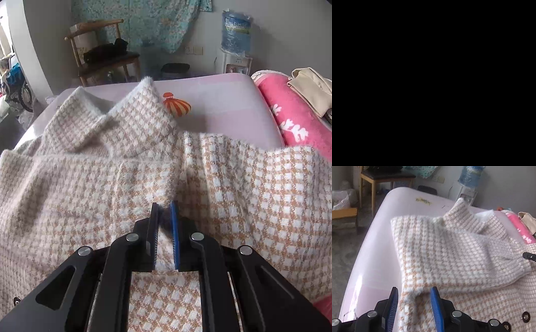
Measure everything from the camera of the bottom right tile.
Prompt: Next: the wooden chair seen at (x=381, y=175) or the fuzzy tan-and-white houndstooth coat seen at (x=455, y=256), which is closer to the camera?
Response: the fuzzy tan-and-white houndstooth coat

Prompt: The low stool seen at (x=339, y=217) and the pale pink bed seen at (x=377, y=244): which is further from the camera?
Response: the low stool

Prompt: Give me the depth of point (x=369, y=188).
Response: 1.287 metres

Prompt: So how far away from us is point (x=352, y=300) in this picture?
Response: 0.156 metres

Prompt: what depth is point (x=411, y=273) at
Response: 0.189 metres

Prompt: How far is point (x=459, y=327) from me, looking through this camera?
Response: 0.062 metres

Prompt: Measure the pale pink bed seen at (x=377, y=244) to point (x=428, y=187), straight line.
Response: 1.471 metres

